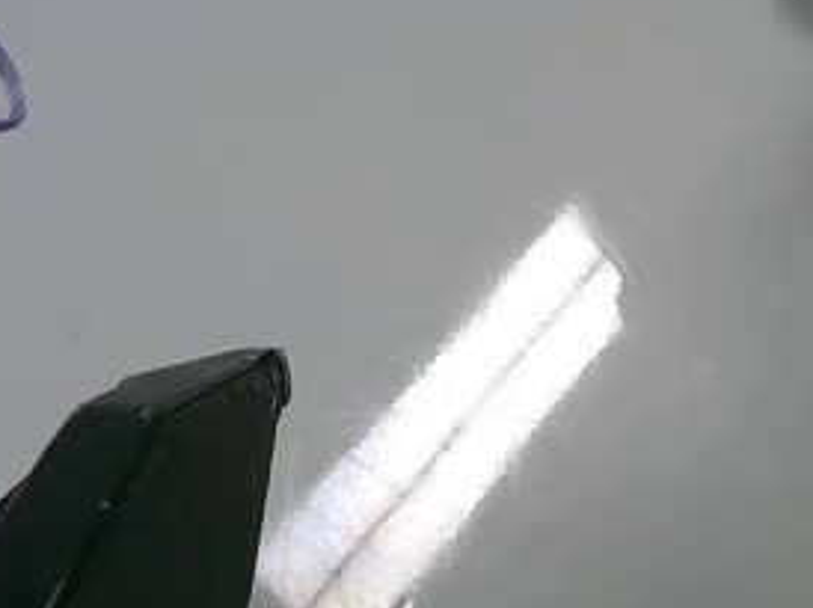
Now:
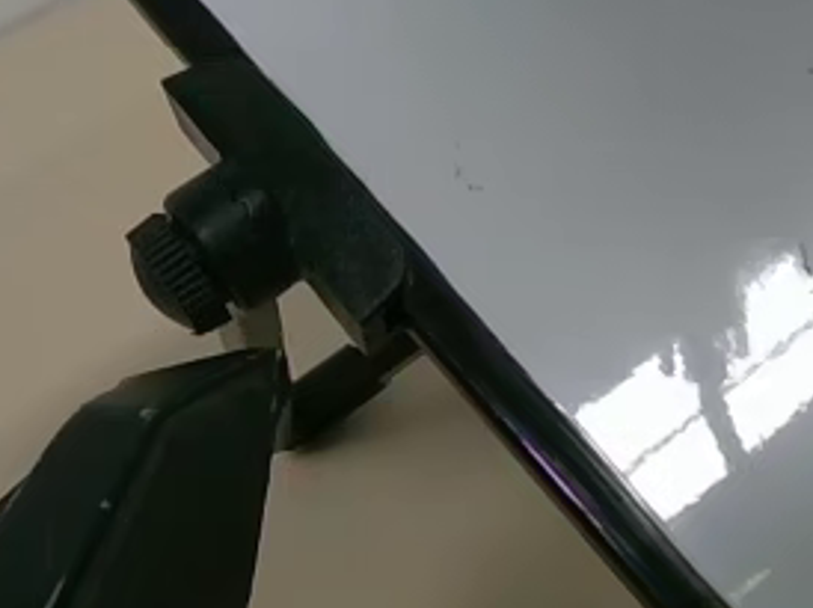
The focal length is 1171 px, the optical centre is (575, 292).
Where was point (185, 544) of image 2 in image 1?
on the gripper
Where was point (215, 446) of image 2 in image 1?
on the gripper
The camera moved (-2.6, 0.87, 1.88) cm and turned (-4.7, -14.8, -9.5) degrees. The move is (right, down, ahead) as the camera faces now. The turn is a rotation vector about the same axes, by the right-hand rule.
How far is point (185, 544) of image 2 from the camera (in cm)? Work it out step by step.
Same point in image 1: it moves with the camera, so can't triangulate
Estimated depth ≈ 8.0 cm
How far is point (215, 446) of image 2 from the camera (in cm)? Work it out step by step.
Same point in image 1: it moves with the camera, so can't triangulate
Estimated depth ≈ 8.9 cm
